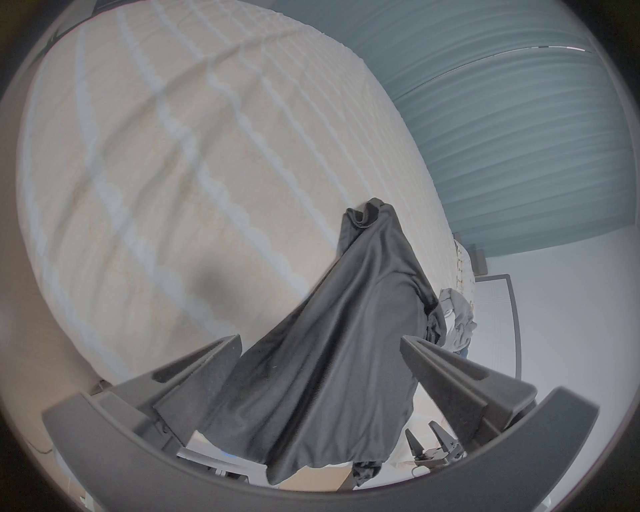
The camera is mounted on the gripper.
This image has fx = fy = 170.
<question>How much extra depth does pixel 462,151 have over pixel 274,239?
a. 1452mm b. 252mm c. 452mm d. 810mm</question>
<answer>d. 810mm</answer>
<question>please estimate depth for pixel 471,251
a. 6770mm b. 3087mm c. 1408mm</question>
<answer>c. 1408mm</answer>
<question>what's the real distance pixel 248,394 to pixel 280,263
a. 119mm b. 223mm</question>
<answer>a. 119mm</answer>
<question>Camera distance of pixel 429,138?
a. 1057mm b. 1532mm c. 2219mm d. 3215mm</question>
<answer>a. 1057mm</answer>
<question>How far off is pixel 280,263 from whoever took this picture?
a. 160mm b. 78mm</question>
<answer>a. 160mm</answer>
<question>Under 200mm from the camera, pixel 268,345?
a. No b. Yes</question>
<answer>b. Yes</answer>
